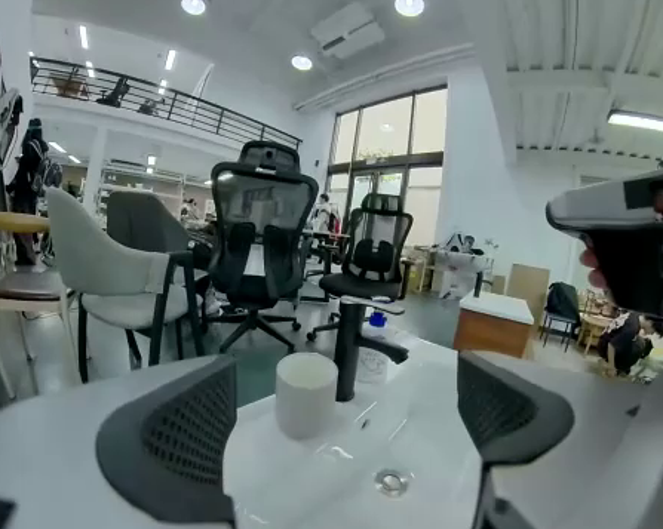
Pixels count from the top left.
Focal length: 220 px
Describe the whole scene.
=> A white sink with a black faucet is in the foreground, with a white cup and a bottle beside it and dark gripper fingers on either side. Behind it are several chairs in a bright, high-ceilinged room with tall windows. A railed upper level is visible at the upper left.
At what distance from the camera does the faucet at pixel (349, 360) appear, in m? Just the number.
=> 0.35
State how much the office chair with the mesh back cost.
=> Can't tell from the photo.
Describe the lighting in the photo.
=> The room is brightly lit by ceiling lights and daylight from tall windows.
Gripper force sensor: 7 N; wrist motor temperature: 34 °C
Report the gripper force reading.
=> The gripper force sensor reads 7 N.
